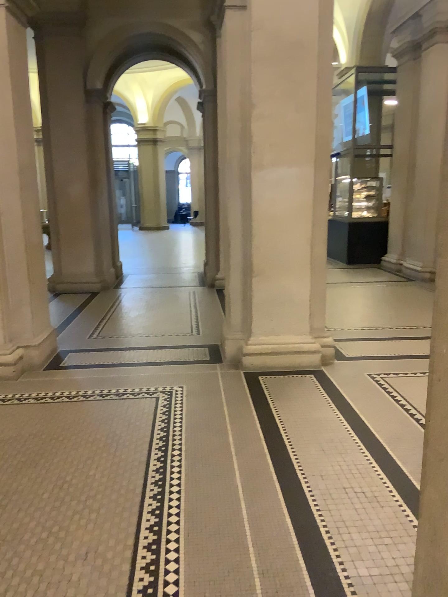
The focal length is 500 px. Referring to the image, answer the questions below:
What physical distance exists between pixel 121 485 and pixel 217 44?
141 inches

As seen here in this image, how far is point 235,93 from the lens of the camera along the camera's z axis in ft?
13.7

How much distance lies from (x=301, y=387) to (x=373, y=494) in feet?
4.83

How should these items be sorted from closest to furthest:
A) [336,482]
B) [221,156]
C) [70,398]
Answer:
[336,482] → [70,398] → [221,156]

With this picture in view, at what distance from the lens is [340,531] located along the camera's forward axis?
225 centimetres

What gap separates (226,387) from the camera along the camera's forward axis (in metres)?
3.96

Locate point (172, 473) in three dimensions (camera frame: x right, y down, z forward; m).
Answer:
(-0.28, 1.00, 2.73)

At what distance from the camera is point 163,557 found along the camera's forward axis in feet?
6.88

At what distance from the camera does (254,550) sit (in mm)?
2131

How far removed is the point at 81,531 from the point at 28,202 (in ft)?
9.91

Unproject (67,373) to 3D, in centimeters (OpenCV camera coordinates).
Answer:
(-135, 71, 432)

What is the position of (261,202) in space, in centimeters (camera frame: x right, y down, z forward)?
(32, -75, 420)

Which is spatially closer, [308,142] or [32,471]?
[32,471]

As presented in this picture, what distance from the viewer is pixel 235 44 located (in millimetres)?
4098

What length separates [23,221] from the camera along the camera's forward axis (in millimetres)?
4336

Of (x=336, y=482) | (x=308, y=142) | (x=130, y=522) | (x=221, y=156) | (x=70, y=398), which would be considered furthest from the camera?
(x=221, y=156)

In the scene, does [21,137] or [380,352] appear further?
[380,352]

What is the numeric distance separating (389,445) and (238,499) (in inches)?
42.6

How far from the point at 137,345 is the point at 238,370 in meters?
1.14

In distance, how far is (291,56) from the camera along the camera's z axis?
3.98 m

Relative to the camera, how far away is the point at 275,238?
4258mm

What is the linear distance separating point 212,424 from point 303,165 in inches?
88.2
